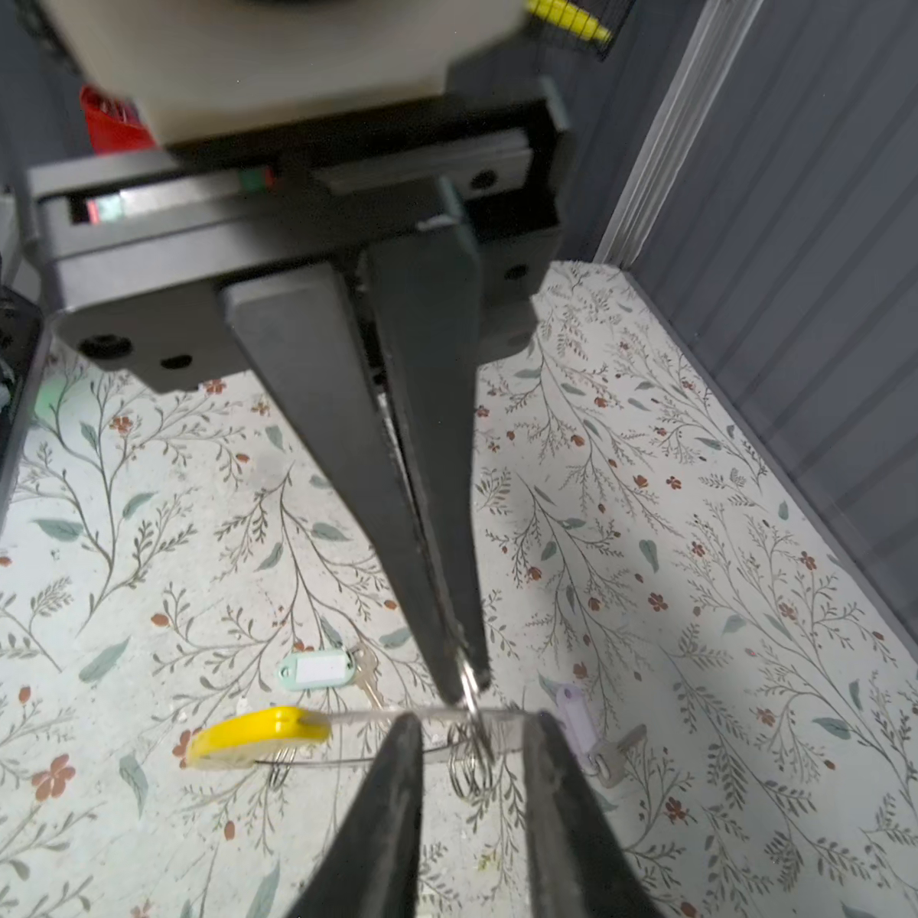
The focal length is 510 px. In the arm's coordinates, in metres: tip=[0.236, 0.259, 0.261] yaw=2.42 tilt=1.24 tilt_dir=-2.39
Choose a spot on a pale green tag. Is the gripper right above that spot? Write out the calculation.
Pale green tag: at (317, 668)
Going straight down, the gripper lands at: (335, 889)
Gap right in the image ≈ -0.030 m
Gap up in the image ≈ 0.105 m
Image right, in the arm's axes = (cos(yaw), sin(yaw)) = (cos(2.42), sin(2.42)) = (-0.751, 0.661)
Image up, in the arm's axes = (-sin(yaw), cos(yaw)) = (-0.661, -0.751)
Move = gap right * image right + gap up * image up = -0.030 * (-0.751, 0.661) + 0.105 * (-0.661, -0.751) = (-0.047, -0.099) m
Goal = tip + move = (0.236, 0.259) + (-0.047, -0.099) = (0.189, 0.160) m
Distance to move = sqrt((-0.047)^2 + (-0.099)^2) = 0.110 m
Lined up (within 0.02 m)? 0.110 >= 0.02, so no
